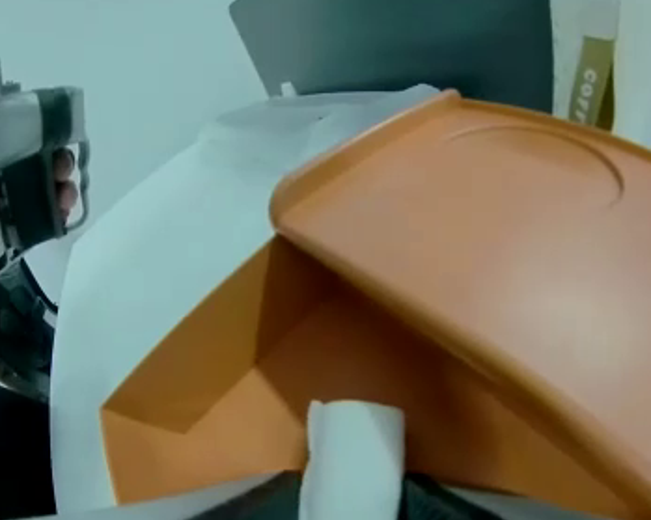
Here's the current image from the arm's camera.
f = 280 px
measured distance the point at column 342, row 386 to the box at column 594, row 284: 11.4cm.
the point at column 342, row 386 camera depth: 12.8cm.
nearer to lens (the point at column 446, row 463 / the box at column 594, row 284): The box at column 594, row 284.
